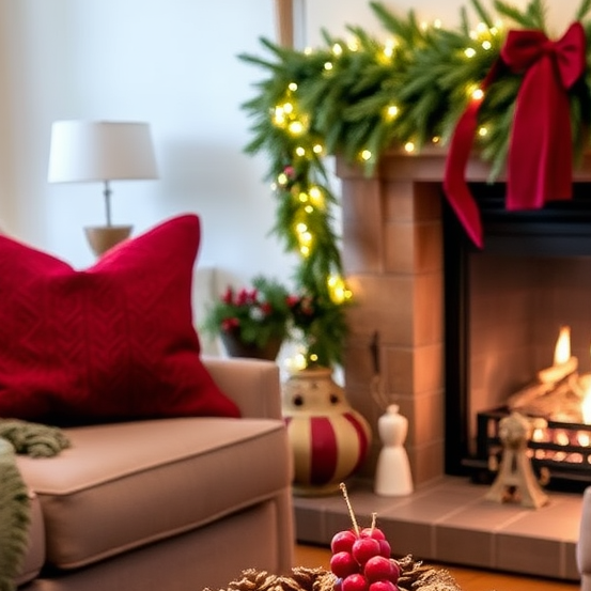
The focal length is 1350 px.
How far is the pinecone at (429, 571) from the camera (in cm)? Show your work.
Edge pixels: (396, 581), (451, 573)
Real span ~ 4.6 cm
Span in pixels = sqrt((451 - 396)**2 + (581 - 573)**2) = 56 px
Distance = focal length * real span / span in pixels = 1350 * 4.6 / 56 = 110.9 cm
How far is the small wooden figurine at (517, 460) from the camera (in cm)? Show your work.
Edge pixels: (518, 412), (503, 502)
Real span ~ 24.3 cm
Span in pixels = sqrt((518 - 503)**2 + (502 - 412)**2) = 91 px
Distance = focal length * real span / span in pixels = 1350 * 24.3 / 91 = 360.5 cm
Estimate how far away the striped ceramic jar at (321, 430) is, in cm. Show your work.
Edge pixels: (326, 368), (326, 493)
Real span ~ 33.9 cm
Span in pixels = 493 - 368 = 125 px
Distance = focal length * real span / span in pixels = 1350 * 33.9 / 125 = 366.1 cm
